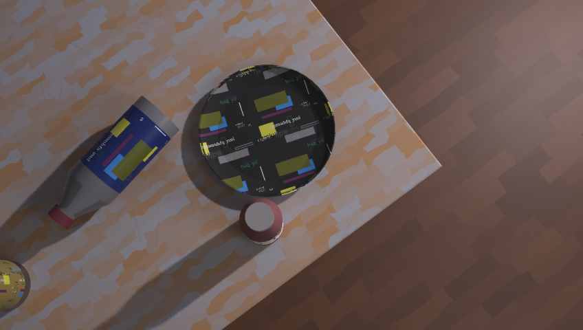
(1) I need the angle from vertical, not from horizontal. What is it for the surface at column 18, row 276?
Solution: About 0 degrees
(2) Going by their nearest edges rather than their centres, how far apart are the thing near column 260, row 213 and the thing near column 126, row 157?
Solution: About 12.8 centimeters
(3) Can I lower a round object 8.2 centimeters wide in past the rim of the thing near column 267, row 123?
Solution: Yes
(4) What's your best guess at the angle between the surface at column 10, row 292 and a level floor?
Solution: About 90 degrees
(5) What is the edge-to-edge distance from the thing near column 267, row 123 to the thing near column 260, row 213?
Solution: About 1.0 centimeters
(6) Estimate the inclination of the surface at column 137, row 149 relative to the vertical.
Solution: About 52 degrees
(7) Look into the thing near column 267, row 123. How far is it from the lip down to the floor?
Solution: About 1.0 centimeters
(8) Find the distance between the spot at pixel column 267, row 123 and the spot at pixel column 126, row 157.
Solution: About 17.7 centimeters
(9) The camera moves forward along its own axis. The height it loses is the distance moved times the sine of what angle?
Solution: About 79 degrees
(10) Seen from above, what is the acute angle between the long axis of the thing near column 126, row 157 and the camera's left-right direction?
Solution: About 49 degrees
